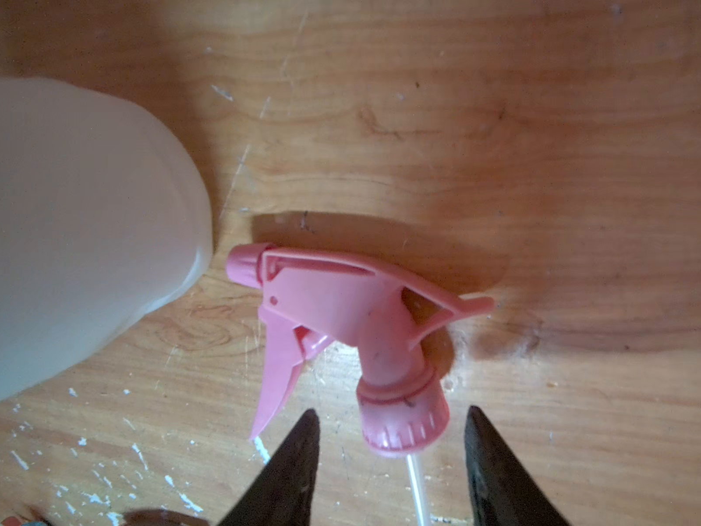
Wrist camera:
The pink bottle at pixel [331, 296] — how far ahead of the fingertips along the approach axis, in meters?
0.020 meters.

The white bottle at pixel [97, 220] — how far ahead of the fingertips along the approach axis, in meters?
0.012 meters.

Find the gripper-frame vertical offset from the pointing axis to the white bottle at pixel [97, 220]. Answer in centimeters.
Move the gripper 6.1 centimeters up.

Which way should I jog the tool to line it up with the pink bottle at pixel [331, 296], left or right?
Left.

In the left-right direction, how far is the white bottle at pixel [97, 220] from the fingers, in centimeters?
Approximately 8.1 centimeters to the left.

